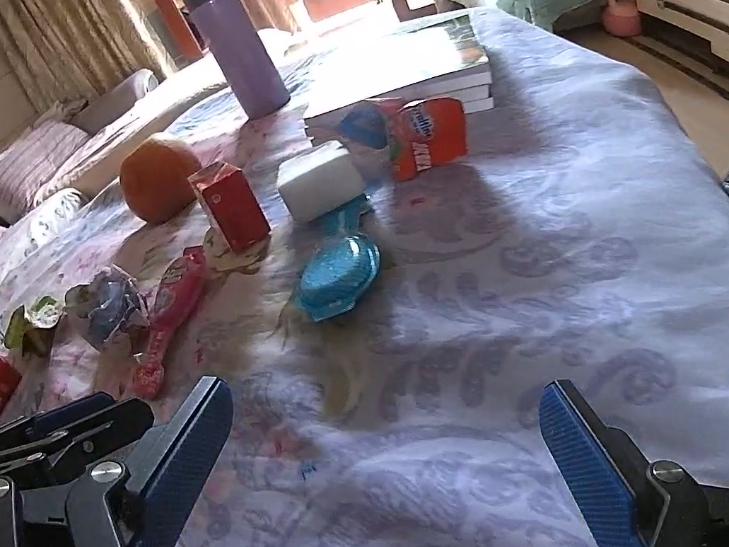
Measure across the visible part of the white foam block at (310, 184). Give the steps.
Actual size: about 4.9 cm
Edges: (283, 199), (354, 162)
Size in pixels = sqrt((354 - 283)^2 + (199 - 162)^2) = 80 px
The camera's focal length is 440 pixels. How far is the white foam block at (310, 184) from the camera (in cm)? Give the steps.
Depth = focal length * actual size / size in pixels = 440 * 4.9 / 80 = 26.9 cm
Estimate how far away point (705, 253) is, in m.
0.15
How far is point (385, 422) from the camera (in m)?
0.16
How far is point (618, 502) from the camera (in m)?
0.07
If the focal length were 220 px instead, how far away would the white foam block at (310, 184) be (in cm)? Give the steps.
Depth = focal length * actual size / size in pixels = 220 * 4.9 / 80 = 13.5 cm
